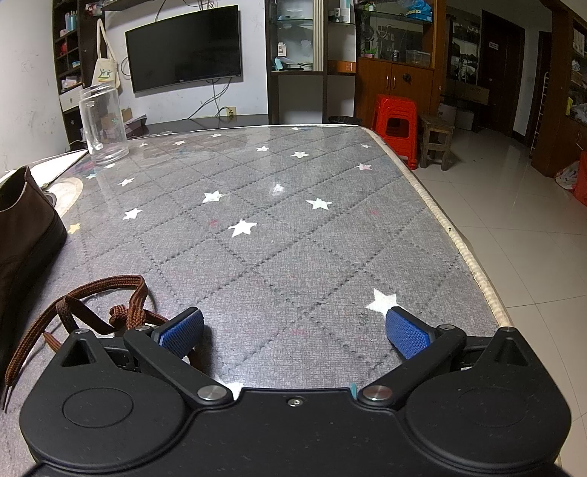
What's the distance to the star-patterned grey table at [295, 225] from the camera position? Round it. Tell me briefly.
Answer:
Along the camera's viewing axis, the star-patterned grey table at [295, 225] is 24 centimeters out.
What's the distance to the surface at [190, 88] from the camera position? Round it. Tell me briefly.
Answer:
Along the camera's viewing axis, the surface at [190, 88] is 202 centimeters out.
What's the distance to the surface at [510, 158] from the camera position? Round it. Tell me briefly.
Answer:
Along the camera's viewing axis, the surface at [510, 158] is 253 centimeters out.
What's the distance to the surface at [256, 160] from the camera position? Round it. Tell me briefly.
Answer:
Along the camera's viewing axis, the surface at [256, 160] is 36 centimeters out.
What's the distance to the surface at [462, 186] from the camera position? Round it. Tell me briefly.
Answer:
Along the camera's viewing axis, the surface at [462, 186] is 183 centimeters out.
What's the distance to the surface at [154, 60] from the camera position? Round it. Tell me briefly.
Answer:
Along the camera's viewing axis, the surface at [154, 60] is 182 centimeters out.
